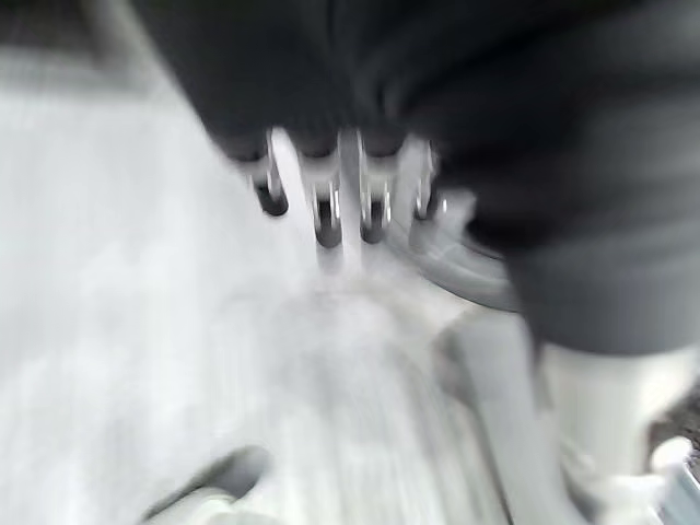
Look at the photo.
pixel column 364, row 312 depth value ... 707mm.
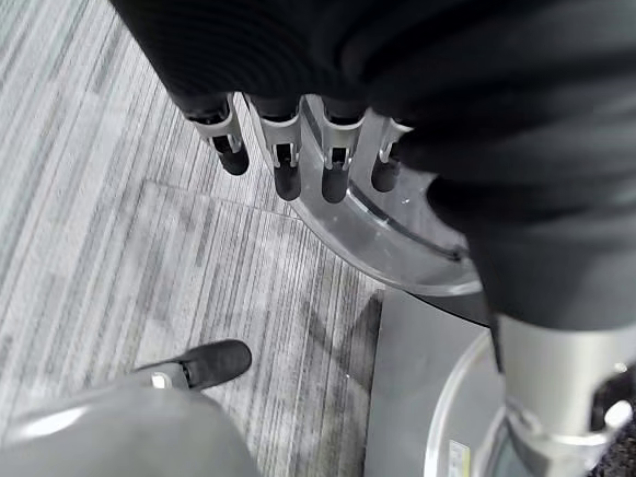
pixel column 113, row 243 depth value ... 542mm.
